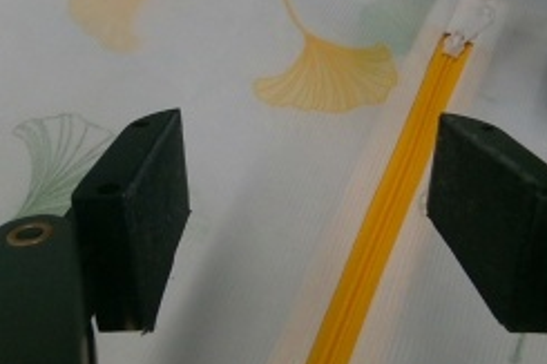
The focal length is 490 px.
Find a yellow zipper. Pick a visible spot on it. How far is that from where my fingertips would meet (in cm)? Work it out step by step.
Where the fingertips would meet: at (320, 169), depth ≈ 11.2 cm
Yellow zipper: at (333, 345), depth ≈ 12.4 cm
Forward = object depth - fingertip depth = 12.4 - 11.2 = 1.2 cm
Right of the fingertips ≈ 0.5 cm
Down from the fingertips ≈ 4.5 cm
Total distance = sqrt(forward^2 + right^2 + down^2) = sqrt(1.2^2 + 0.5^2 + 4.5^2) = 4.7 cm
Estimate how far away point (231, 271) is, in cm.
13.1
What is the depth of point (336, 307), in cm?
12.9
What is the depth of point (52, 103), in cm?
15.2
